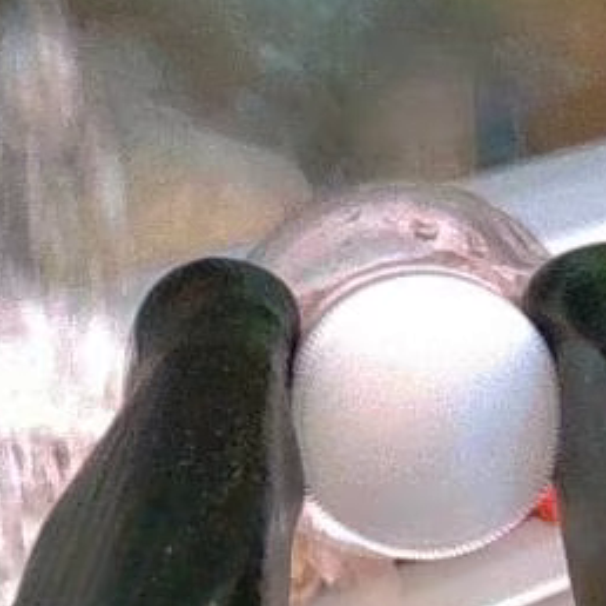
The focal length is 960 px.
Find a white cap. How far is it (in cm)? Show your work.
Location: (426, 398)
Endpoints: (426, 273), (426, 557)
Apparent size = 557 − 273 = 284 px
True size ≈ 2.8 cm
Depth = focal length × true size ÷ apparent size = 960 × 2.8 ÷ 284 = 9.5 cm
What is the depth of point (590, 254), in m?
0.098
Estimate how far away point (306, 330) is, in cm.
9.4
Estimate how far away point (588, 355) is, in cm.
8.5
